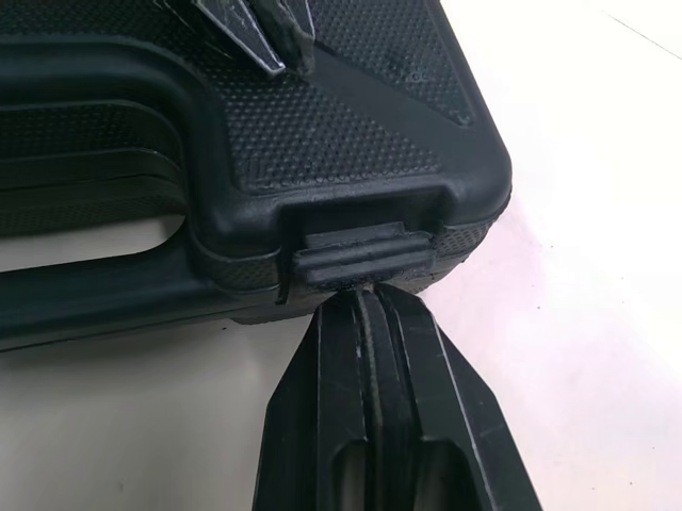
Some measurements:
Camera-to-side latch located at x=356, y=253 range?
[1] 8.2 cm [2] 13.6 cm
[1] 8.2 cm

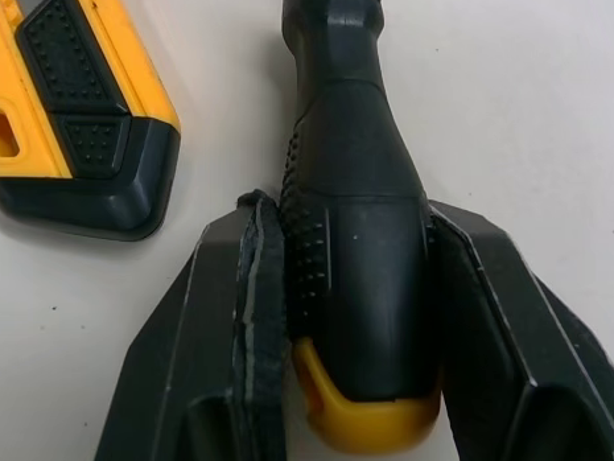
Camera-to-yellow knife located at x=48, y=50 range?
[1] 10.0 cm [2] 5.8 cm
[1] 10.0 cm

